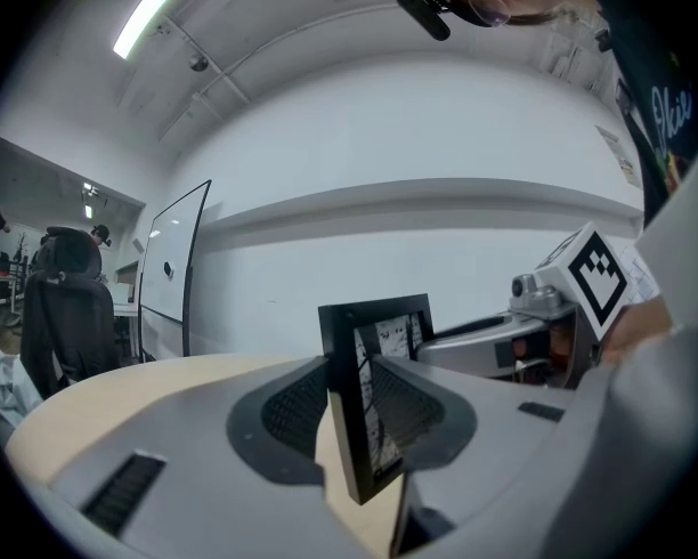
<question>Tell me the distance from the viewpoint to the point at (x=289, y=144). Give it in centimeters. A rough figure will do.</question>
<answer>83 cm</answer>
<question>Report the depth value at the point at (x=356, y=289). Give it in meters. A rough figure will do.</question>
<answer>0.77 m</answer>
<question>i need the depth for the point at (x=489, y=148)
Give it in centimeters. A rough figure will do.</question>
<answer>52 cm</answer>
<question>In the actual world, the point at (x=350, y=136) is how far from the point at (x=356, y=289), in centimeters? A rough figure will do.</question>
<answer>77 cm</answer>
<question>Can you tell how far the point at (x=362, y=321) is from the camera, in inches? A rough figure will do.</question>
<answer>5 in</answer>
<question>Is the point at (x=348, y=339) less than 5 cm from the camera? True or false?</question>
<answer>false</answer>
